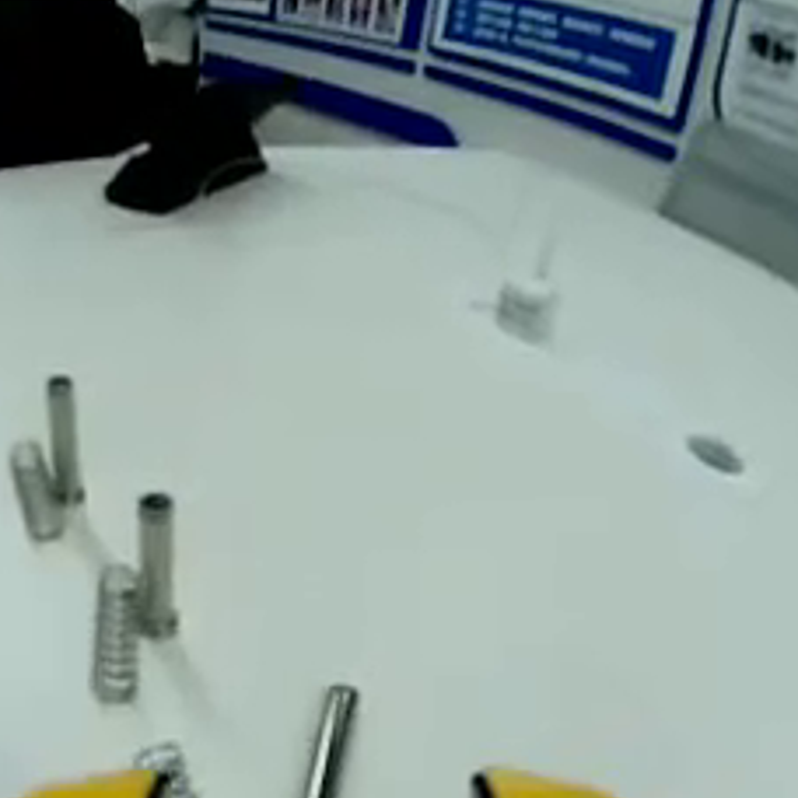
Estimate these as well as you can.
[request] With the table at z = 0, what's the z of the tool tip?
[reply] About 88 mm
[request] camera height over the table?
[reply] About 207 mm
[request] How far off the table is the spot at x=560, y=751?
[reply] About 0 mm
